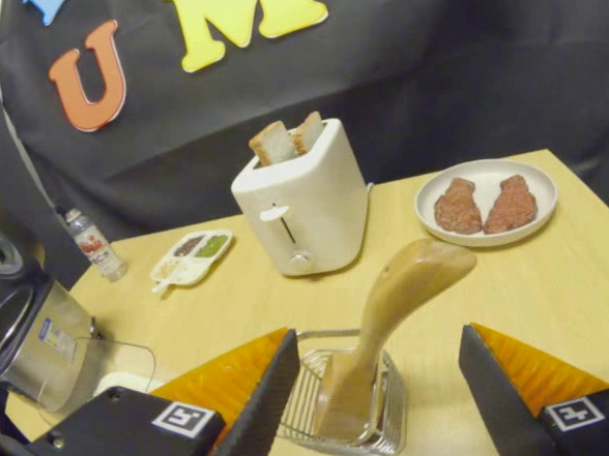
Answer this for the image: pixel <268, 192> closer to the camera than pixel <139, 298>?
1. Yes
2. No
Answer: 1.
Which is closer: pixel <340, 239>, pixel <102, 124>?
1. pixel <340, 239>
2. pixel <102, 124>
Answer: 1.
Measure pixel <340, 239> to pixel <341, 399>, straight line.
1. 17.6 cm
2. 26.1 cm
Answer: 2.
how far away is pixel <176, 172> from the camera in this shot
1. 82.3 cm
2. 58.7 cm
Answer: 1.
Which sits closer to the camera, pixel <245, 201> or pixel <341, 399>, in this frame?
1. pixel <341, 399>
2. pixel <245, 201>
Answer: 1.
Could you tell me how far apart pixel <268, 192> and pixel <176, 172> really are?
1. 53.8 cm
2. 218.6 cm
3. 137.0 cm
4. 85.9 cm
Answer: 1.
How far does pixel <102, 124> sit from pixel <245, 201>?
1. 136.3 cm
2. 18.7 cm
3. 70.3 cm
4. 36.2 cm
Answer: 3.
